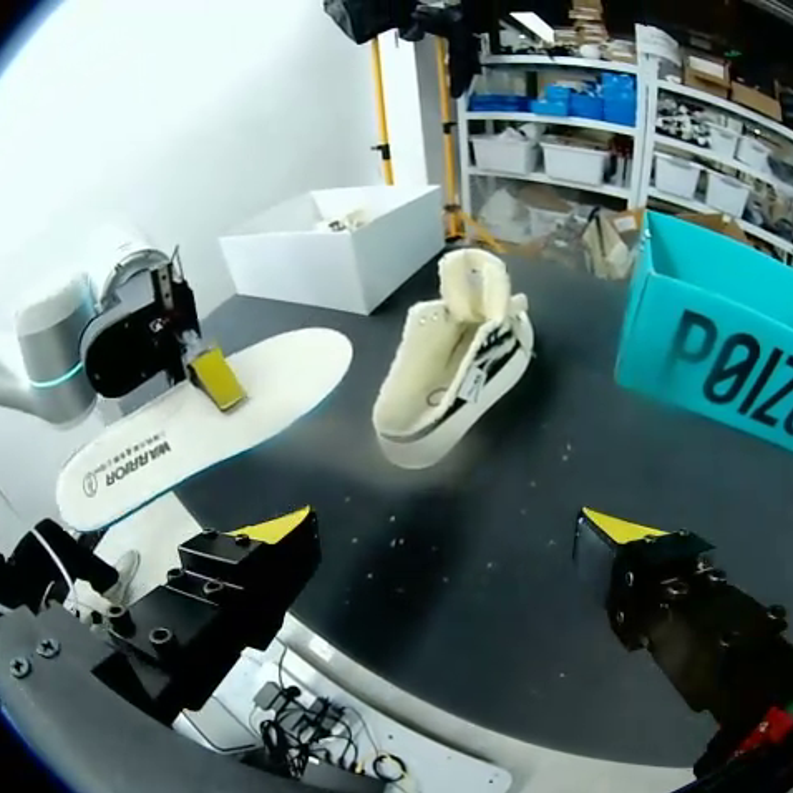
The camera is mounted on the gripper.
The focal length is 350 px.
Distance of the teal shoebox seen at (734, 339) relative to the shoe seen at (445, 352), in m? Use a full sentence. From the shoe seen at (445, 352) to the teal shoebox seen at (734, 339) it is 0.327 metres.
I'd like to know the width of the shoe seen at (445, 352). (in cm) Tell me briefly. The shoe seen at (445, 352) is roughly 12.3 centimetres across.
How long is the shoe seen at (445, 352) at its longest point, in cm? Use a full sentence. Measured along its longest side, the shoe seen at (445, 352) is about 21.5 centimetres.
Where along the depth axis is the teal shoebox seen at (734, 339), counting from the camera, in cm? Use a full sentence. Seen from the camera, the teal shoebox seen at (734, 339) lies at a depth of 27.2 centimetres.
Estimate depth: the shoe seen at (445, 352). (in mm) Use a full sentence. The camera sees the shoe seen at (445, 352) at a depth of 400 millimetres.
